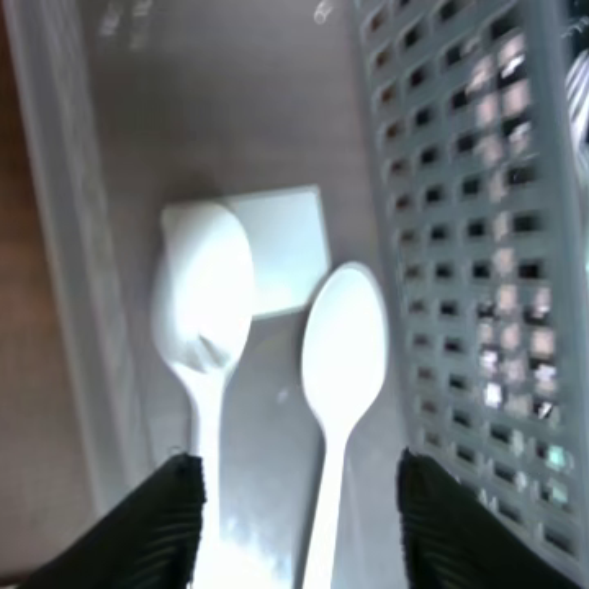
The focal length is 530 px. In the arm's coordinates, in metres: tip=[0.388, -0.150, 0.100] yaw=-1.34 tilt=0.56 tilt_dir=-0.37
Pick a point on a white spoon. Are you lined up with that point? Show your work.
White spoon: pixel (347, 332)
Spot straight below the gripper: (194, 384)
Error right in the picture ≈ 0.056 m
Error up in the picture ≈ 0.020 m
Picture right, in the arm's axes = (cos(yaw), sin(yaw)) = (cos(-1.34), sin(-1.34)) = (0.229, -0.973)
Picture up, in the arm's axes = (-sin(yaw), cos(yaw)) = (0.973, 0.229)
Move = error right * picture right + error up * picture up = 0.056 * (0.229, -0.973) + 0.020 * (0.973, 0.229) = (0.032, -0.050) m
Goal = tip + move = (0.388, -0.150) + (0.032, -0.050) = (0.420, -0.200) m
Distance to move = sqrt(0.032^2 + (-0.050)^2) = 0.059 m
Lined up (within 0.02 m)? 0.059 >= 0.02, so no
